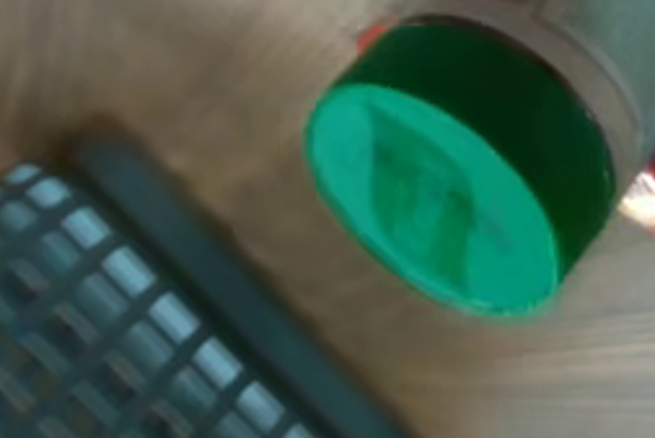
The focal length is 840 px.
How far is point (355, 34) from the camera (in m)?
0.296
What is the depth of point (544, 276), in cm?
16.9
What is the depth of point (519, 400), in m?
0.399
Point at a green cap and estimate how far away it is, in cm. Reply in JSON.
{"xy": [459, 156], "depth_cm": 16.1}
